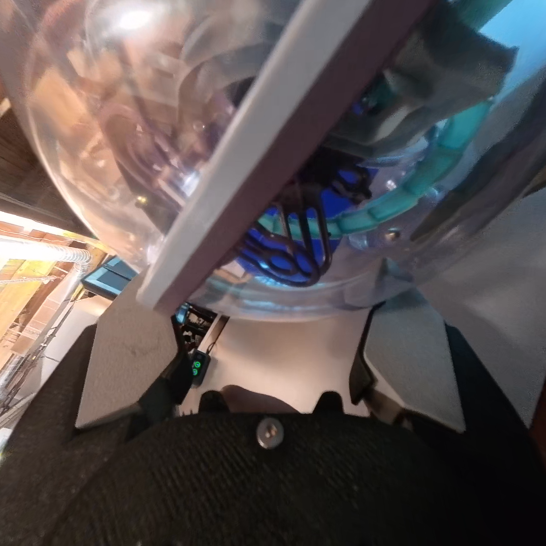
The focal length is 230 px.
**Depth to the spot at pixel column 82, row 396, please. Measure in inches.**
2.4 in.

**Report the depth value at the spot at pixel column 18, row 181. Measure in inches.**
124.4 in.

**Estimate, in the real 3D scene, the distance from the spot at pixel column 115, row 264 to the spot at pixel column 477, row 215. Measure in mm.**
964 mm.

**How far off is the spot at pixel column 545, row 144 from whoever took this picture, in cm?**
6.7 cm.

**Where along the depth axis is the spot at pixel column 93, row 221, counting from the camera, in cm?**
7.4 cm.

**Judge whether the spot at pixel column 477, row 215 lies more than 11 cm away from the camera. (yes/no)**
No.

